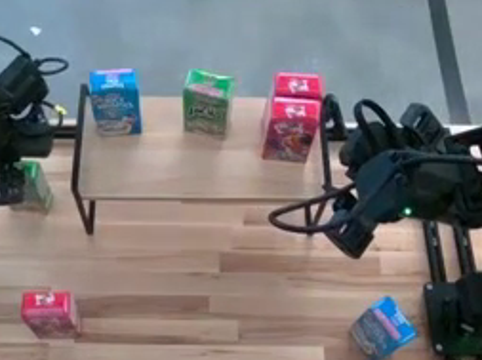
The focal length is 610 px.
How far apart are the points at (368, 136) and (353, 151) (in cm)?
2.3
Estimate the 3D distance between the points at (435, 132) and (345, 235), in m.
0.157
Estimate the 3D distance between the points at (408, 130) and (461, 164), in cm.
12.9
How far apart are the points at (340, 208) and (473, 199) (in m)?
0.153
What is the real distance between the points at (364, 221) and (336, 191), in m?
0.064
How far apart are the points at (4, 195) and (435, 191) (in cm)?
64.1
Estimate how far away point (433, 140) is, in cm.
67.1
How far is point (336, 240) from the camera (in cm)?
64.7
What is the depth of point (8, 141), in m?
0.915
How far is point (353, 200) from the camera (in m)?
0.672
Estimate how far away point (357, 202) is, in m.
0.673
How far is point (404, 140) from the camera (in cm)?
66.9
